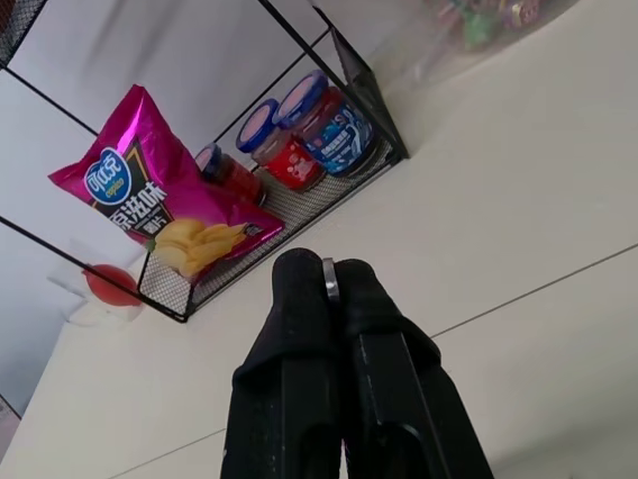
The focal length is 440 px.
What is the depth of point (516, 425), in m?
0.194
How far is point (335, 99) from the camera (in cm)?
36.9
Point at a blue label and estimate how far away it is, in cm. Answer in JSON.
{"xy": [107, 180], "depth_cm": 41.0}
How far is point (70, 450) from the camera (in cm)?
54.6
